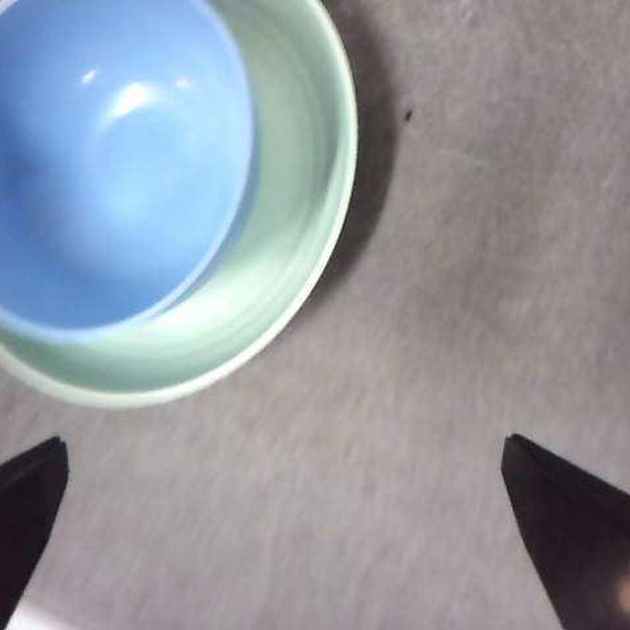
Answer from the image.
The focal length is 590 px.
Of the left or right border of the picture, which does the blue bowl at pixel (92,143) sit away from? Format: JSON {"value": "right"}
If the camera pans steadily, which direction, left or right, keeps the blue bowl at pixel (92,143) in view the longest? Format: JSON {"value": "left"}
